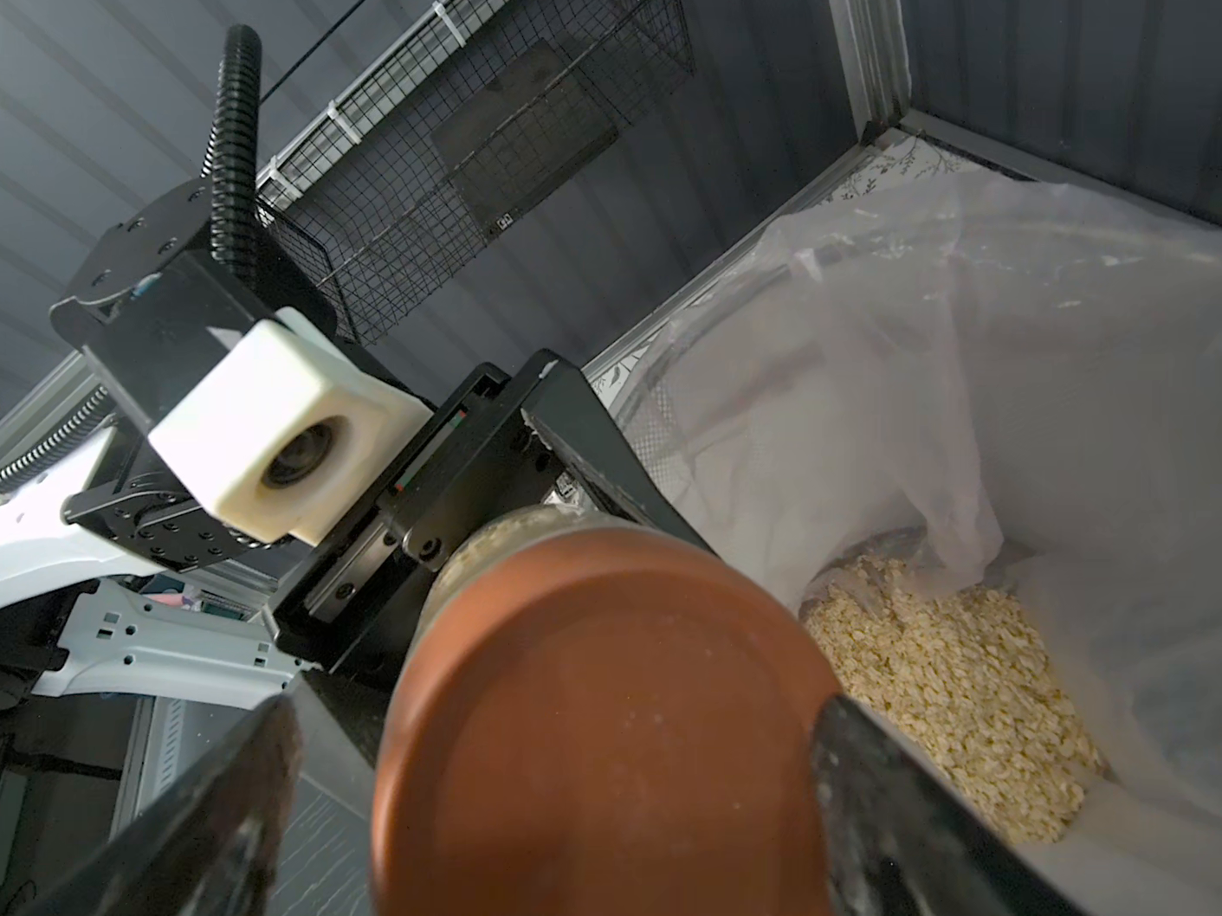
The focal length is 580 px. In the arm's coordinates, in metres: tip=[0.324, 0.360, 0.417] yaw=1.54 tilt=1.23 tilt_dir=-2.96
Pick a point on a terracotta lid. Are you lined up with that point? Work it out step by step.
Terracotta lid: pixel (612, 691)
Spot straight below the gripper: (564, 730)
Offset right in the image ≈ 0.012 m
Offset up in the image ≈ 0.002 m
Image right, in the arm's axes = (cos(yaw), sin(yaw)) = (cos(1.54), sin(1.54)) = (0.031, 1.000)
Image up, in the arm's axes = (-sin(yaw), cos(yaw)) = (-1.000, 0.031)
Move = offset right × image right + offset up × image up = 0.012 × (0.031, 1.000) + 0.002 × (-1.000, 0.031) = (-0.002, 0.012) m
Goal = tip + move = (0.324, 0.360) + (-0.002, 0.012) = (0.322, 0.372) m
Length of the move = √((-0.002)² + 0.012²) = 0.012 m
Lined up (within 0.02 m)? 0.012 < 0.02, so yes
